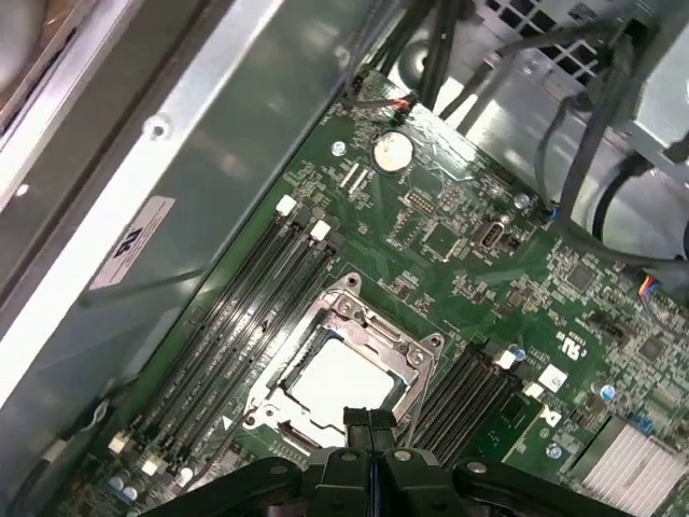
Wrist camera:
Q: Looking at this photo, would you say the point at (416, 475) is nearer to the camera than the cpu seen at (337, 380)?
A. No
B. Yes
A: B
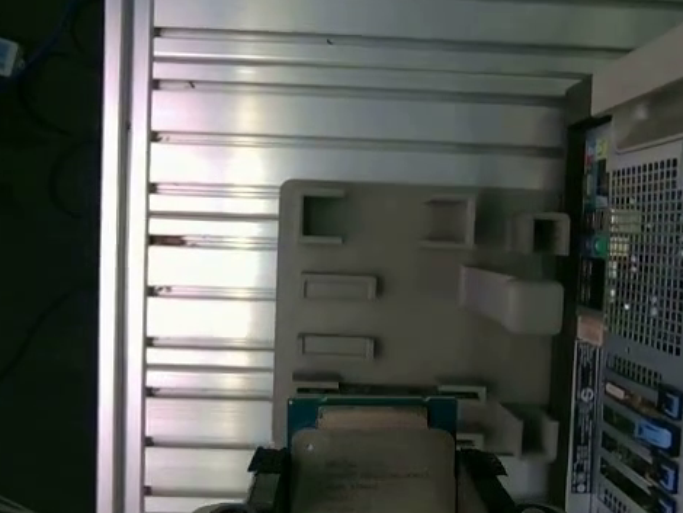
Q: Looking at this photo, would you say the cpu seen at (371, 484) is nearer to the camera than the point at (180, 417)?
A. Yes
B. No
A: A
